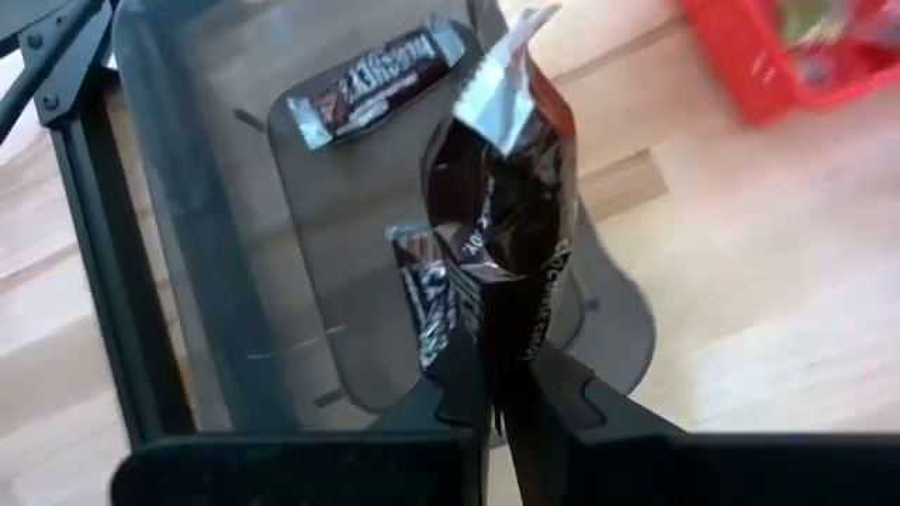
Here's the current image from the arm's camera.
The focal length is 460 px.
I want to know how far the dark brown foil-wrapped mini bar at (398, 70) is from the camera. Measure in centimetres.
21.8
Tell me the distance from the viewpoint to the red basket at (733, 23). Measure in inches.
6.8
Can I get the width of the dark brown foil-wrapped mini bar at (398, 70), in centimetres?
3.3
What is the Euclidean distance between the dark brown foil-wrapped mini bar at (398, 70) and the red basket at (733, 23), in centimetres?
14.1
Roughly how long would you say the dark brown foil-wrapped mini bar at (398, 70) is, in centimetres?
8.9
